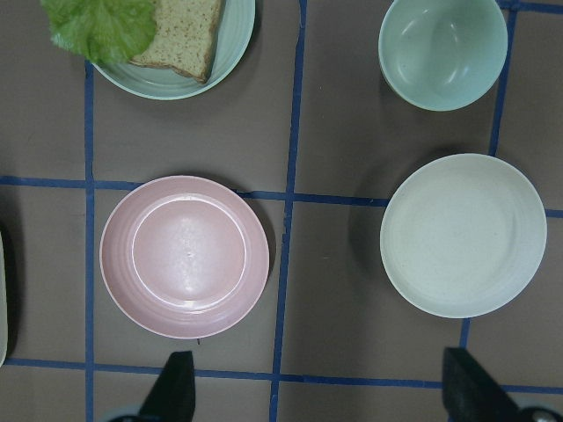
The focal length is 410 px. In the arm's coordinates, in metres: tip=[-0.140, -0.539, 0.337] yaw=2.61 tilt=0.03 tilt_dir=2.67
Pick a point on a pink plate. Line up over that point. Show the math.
Pink plate: pixel (185, 264)
Spot straight below the gripper: (288, 227)
Error right in the picture ≈ -0.131 m
Error up in the picture ≈ -0.043 m
Picture right, in the arm's axes = (cos(yaw), sin(yaw)) = (cos(2.61), sin(2.61)) = (-0.862, 0.507)
Picture up, in the arm's axes = (-sin(yaw), cos(yaw)) = (-0.507, -0.862)
Move = error right × picture right + error up × picture up = -0.131 × (-0.862, 0.507) + (-0.043) × (-0.507, -0.862) = (0.135, -0.029) m
Target = tip + move = (-0.140, -0.539) + (0.135, -0.029) = (-0.005, -0.568) m
Distance to move = √(0.135² + (-0.029)²) = 0.138 m
Lined up to begin with (within 0.02 m)? 0.138 ≥ 0.02, so no
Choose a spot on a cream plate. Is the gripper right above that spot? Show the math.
Cream plate: pixel (464, 228)
Spot straight below the gripper: (288, 227)
Error right in the picture ≈ 0.216 m
Error up in the picture ≈ -0.005 m
Picture right, in the arm's axes = (cos(yaw), sin(yaw)) = (cos(2.61), sin(2.61)) = (-0.862, 0.507)
Picture up, in the arm's axes = (-sin(yaw), cos(yaw)) = (-0.507, -0.862)
Move = error right × picture right + error up × picture up = 0.216 × (-0.862, 0.507) + (-0.005) × (-0.507, -0.862) = (-0.184, 0.114) m
Target = tip + move = (-0.140, -0.539) + (-0.184, 0.114) = (-0.324, -0.425) m
Distance to move = √((-0.184)² + 0.114²) = 0.216 m
Lined up (within 0.02 m)? 0.216 ≥ 0.02, so no
